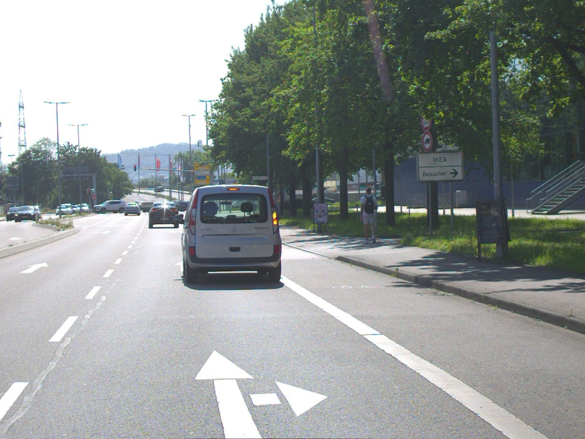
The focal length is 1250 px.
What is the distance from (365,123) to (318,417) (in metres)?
45.9

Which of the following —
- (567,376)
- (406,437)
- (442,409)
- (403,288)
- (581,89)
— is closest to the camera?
(406,437)

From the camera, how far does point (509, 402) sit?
9092 mm

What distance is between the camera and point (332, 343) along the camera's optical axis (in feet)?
42.3

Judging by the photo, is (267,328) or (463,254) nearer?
(267,328)

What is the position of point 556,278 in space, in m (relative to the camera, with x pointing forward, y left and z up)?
(20.27, -4.26, -0.95)

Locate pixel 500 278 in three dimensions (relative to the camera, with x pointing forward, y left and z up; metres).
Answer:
(21.13, -3.49, -0.99)

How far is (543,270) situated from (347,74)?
27.9m

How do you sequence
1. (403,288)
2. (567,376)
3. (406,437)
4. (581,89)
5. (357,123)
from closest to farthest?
(406,437), (567,376), (403,288), (581,89), (357,123)

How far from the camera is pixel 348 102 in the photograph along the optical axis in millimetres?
50958

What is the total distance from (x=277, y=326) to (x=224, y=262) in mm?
7506

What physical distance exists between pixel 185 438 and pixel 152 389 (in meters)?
2.02

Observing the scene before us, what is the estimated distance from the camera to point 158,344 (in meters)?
13.0

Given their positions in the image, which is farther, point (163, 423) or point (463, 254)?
point (463, 254)

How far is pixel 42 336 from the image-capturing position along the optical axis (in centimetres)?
1392

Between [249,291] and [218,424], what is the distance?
12.3m

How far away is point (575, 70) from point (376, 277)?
15183 millimetres

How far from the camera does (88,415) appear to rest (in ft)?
28.8

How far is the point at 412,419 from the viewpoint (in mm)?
8387

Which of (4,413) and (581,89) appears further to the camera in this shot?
(581,89)

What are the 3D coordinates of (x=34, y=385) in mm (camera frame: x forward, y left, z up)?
(10072, 2085, -1331)

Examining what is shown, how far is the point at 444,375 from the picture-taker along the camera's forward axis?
10473 mm

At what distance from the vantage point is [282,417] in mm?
8608
